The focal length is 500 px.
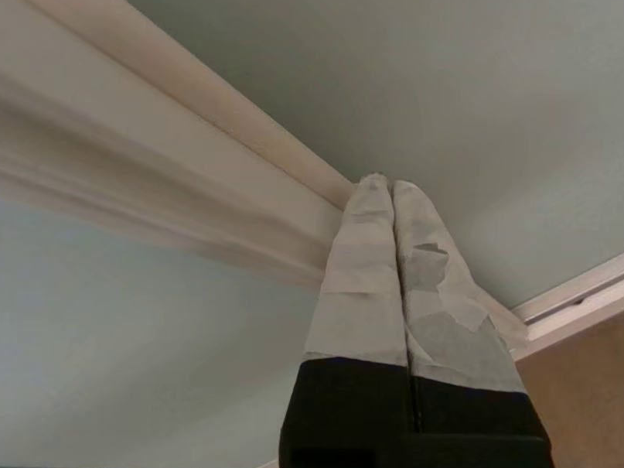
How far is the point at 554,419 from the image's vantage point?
2.137 feet

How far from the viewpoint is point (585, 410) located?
642 millimetres

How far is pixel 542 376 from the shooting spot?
67.1cm

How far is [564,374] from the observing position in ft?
2.17
